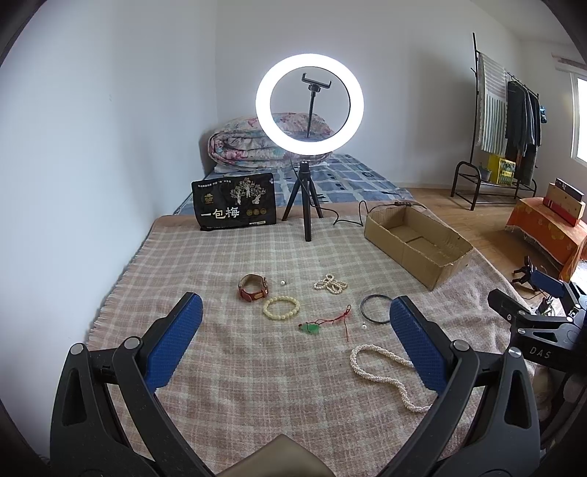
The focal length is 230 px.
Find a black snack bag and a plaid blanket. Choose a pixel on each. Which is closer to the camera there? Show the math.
Black snack bag: pixel (235, 206), depth ~ 61.7 cm
Plaid blanket: pixel (257, 385), depth ~ 25.5 cm
Compare the depths: 25.5 < 61.7
Closer: plaid blanket
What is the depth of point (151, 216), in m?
0.630
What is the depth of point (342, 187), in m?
0.998
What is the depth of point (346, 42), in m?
1.278
